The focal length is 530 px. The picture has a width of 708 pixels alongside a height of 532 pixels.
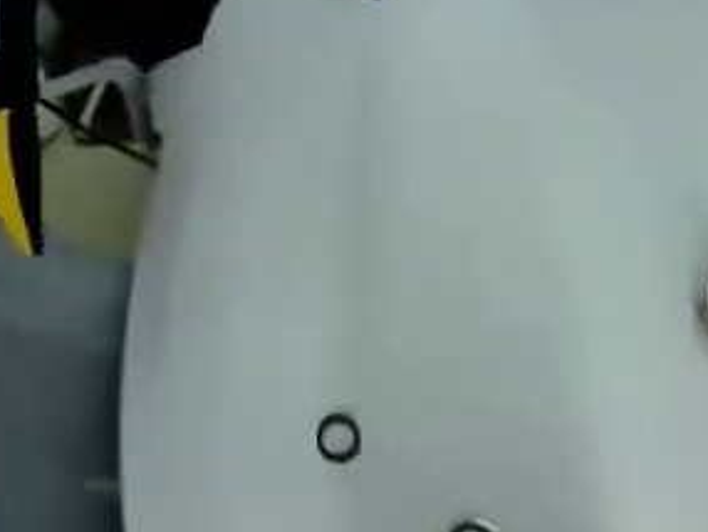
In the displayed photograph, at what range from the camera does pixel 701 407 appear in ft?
0.479

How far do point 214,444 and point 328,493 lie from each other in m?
0.056

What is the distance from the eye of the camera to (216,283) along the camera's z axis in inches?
9.40

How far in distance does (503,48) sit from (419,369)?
0.570ft

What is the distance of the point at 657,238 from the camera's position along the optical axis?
0.180m

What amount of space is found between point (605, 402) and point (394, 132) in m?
0.154

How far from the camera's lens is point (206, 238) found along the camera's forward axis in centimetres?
25.4

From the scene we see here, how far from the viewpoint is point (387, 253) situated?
0.704 feet

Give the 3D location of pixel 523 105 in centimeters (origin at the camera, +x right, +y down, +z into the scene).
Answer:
(7.4, -7.7, 23.0)

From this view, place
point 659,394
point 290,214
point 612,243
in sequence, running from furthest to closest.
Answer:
point 290,214, point 612,243, point 659,394

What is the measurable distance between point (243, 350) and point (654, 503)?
0.169m

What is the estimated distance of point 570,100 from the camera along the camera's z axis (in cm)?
22.4

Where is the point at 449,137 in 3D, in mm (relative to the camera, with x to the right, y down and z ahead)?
(41, -59, 233)

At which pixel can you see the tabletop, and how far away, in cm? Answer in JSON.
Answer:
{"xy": [469, 112], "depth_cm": 23.7}

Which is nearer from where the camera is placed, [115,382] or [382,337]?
[382,337]

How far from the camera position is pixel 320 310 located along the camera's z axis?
213 millimetres

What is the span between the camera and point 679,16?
23.5 centimetres

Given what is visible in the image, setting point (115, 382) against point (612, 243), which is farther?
point (115, 382)
